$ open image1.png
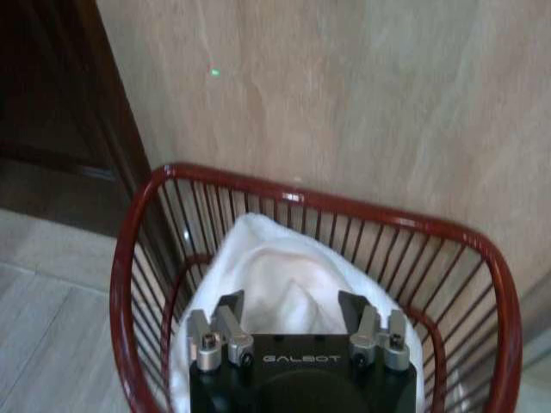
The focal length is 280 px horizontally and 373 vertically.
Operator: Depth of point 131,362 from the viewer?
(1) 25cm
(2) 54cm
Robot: (1)
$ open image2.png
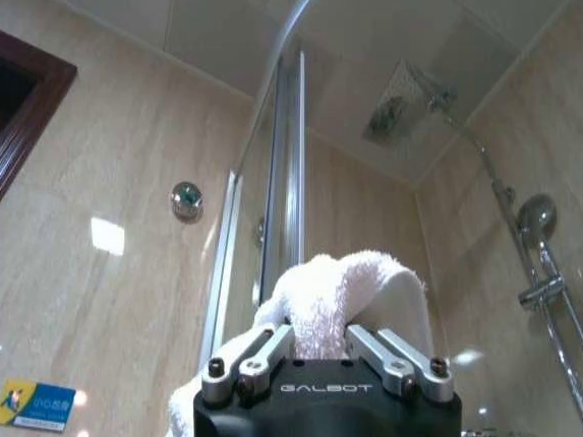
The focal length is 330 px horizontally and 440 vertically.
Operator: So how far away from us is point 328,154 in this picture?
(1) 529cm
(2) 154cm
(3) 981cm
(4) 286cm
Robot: (2)
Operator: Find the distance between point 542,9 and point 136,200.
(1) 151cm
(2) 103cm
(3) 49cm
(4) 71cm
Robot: (1)
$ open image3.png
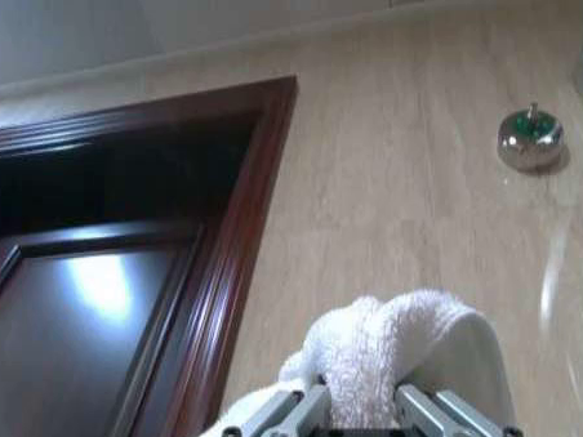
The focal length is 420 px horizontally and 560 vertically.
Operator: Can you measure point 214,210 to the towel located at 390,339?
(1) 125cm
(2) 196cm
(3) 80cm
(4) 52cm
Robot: (3)
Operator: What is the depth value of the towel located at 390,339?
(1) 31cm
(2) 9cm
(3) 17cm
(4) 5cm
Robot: (3)
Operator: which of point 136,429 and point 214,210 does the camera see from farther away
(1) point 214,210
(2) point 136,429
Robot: (1)
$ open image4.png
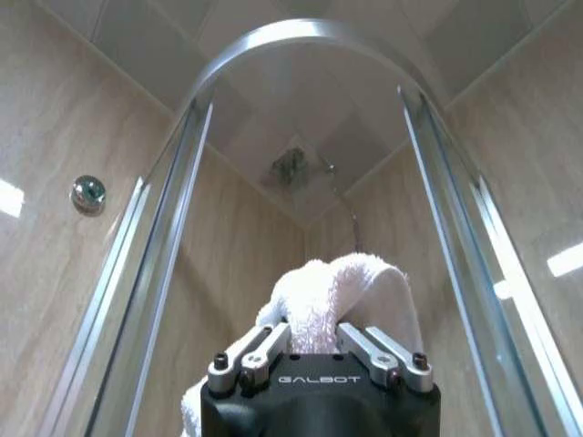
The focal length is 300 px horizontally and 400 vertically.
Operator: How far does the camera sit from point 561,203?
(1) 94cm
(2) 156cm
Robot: (1)
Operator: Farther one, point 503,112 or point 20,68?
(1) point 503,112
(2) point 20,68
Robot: (1)
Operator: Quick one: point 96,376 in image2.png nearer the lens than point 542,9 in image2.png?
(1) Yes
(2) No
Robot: (1)
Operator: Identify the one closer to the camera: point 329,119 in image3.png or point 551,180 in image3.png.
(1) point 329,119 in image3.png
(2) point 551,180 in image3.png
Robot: (2)
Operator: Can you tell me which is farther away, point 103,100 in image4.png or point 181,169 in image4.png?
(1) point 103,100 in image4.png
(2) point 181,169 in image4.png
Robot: (1)
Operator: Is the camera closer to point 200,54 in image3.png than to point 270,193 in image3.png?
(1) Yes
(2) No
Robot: (2)
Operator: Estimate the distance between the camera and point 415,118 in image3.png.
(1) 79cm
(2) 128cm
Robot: (1)
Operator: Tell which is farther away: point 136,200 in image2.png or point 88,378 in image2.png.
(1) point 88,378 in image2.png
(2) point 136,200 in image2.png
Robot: (2)
